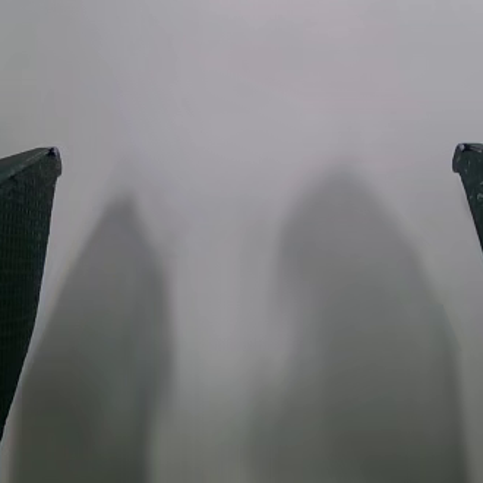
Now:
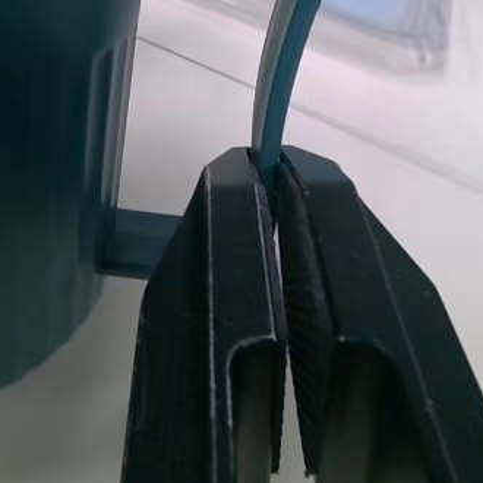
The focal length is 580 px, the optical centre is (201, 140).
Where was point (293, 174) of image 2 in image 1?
on the gripper
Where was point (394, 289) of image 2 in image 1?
on the gripper
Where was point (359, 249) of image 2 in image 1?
on the gripper
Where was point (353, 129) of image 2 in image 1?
out of view
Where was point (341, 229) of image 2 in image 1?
on the gripper
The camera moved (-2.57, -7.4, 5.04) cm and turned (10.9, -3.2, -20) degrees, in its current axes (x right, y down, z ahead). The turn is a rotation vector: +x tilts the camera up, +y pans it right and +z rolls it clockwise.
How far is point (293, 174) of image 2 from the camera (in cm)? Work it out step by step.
In image 1: it moves with the camera, so can't triangulate
Depth by eye ≈ 8.1 cm
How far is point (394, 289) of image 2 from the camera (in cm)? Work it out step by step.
In image 1: it moves with the camera, so can't triangulate
Depth by eye ≈ 6.3 cm
